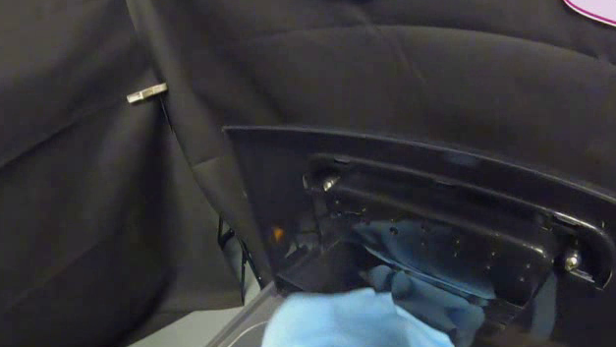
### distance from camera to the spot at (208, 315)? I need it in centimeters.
about 96.7 cm

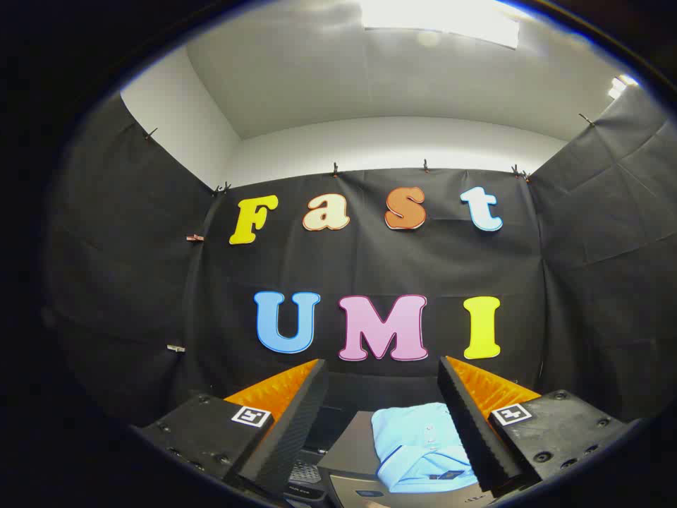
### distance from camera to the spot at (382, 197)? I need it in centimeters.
about 107.8 cm

